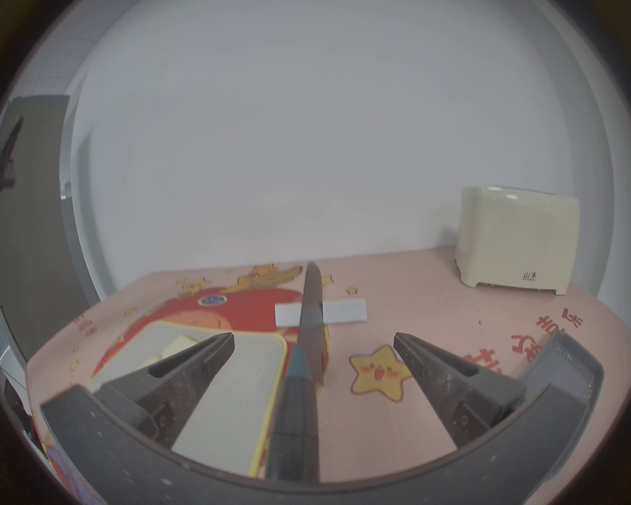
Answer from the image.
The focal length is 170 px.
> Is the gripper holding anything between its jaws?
Apparently nothing; the jaws are open.
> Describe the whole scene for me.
An open dark gripper faces a pink tabletop decorated with cartoon prints, including a smiling yellow star and red characters. A long knife-like object with a dark handle lies between the jaws, with a white strip beyond it. A cream toaster-like appliance stands at the back right, a grey tray sits at the right, and a plain pale wall is behind the table.
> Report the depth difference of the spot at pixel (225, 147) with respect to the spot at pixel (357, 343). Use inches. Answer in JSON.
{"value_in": 7.8}
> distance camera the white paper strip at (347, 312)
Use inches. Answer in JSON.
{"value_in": 8.1}
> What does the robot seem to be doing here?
It seems to be lining up its open gripper to pick something up from the tabletop.
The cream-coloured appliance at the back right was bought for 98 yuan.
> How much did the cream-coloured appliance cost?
98 yuan
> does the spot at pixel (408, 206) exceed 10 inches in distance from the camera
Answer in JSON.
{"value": true}
